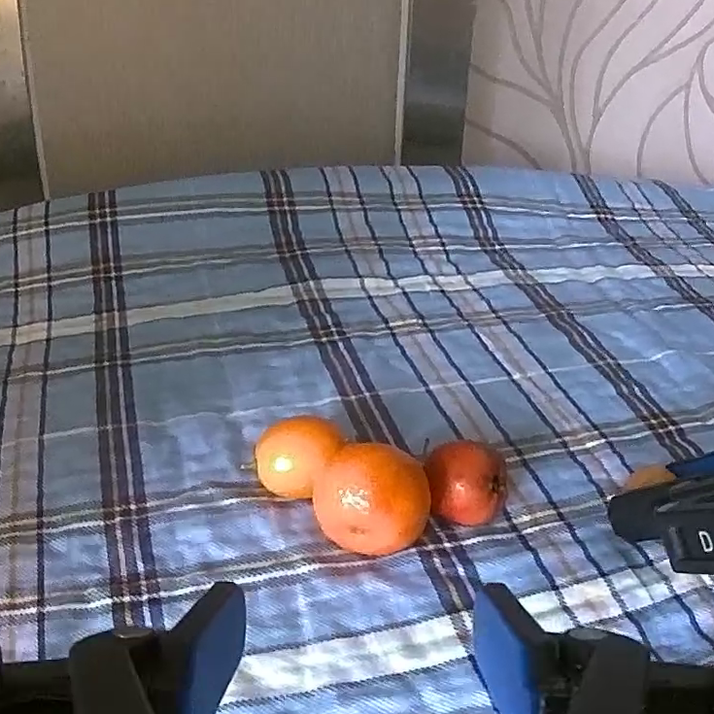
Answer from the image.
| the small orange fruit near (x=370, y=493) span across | 3.8 cm |
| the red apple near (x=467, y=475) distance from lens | 24.9 cm |
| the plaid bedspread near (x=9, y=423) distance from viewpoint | 29.3 cm |
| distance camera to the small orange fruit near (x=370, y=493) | 23.2 cm |
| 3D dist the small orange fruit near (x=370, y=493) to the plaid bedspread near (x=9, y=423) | 17.0 cm |
